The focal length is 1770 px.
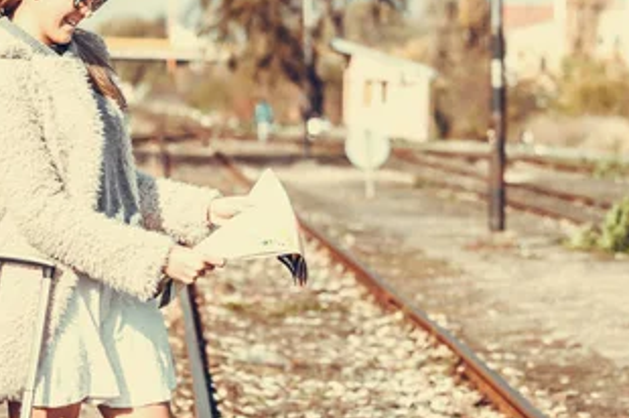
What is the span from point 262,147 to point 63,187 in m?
47.7

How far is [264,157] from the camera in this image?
43922 millimetres

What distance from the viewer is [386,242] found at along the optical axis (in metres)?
20.1

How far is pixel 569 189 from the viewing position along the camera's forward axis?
103ft

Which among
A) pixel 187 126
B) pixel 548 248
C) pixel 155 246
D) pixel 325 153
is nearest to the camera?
pixel 155 246

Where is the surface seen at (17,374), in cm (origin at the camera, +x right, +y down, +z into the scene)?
(-63, 35, 382)

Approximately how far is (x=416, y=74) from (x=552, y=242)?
46.0 metres

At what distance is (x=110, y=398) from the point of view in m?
3.89

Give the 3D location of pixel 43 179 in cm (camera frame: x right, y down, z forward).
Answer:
(-57, -6, 377)

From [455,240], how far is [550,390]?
419 inches

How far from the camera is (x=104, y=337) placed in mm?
3920

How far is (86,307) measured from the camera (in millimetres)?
3877

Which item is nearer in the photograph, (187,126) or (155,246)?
(155,246)

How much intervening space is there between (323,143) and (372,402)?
47107mm

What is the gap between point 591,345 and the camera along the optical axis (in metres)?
11.7

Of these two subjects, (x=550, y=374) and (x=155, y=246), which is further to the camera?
(x=550, y=374)

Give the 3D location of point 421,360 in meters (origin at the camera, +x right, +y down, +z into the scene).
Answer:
(0.65, 0.92, 10.76)

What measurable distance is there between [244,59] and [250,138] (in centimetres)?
942

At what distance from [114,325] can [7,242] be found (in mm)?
300

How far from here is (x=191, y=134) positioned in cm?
5938

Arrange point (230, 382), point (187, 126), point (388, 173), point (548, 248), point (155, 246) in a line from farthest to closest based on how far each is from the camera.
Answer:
point (187, 126), point (388, 173), point (548, 248), point (230, 382), point (155, 246)

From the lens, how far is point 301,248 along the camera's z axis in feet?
12.8

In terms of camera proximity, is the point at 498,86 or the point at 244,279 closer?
the point at 244,279
